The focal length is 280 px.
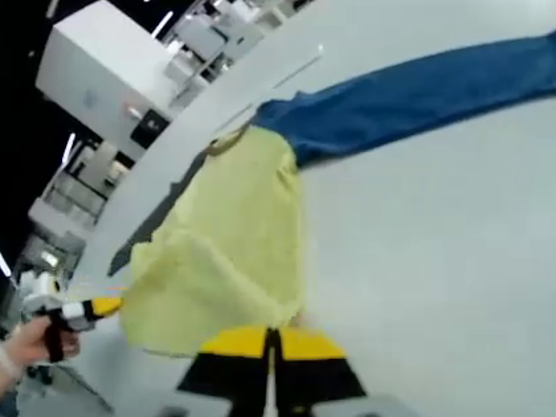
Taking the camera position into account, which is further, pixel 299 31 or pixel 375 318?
pixel 299 31

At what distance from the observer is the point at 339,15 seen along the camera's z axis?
506 millimetres

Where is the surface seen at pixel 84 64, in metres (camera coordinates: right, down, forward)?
(-2.120, -1.565, 2.194)

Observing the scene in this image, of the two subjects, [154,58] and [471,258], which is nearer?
[471,258]

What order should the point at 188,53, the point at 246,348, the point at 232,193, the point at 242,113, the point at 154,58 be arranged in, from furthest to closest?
the point at 154,58, the point at 188,53, the point at 242,113, the point at 232,193, the point at 246,348

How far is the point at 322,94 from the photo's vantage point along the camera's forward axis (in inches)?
13.18

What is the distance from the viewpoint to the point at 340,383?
0.067 metres

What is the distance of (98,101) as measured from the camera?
2.585 m

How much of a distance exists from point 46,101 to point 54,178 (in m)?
2.994

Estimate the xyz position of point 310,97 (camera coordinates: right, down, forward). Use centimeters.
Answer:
(4.4, -14.8, 35.0)

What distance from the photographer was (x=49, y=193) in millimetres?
4635

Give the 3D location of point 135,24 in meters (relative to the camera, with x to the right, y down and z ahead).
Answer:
(-1.795, -2.328, 2.619)

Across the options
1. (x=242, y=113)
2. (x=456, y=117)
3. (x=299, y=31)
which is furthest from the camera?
(x=299, y=31)

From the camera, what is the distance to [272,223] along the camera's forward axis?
0.259 m

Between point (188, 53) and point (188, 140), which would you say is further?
point (188, 53)

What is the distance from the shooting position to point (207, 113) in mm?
784

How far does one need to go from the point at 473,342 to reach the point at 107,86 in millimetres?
3364

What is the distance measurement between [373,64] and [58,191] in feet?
22.231

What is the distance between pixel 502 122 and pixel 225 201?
1.009 ft

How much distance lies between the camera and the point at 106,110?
2.679m

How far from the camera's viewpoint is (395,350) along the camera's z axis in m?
0.126

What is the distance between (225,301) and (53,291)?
1.165 ft

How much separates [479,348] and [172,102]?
3241 mm
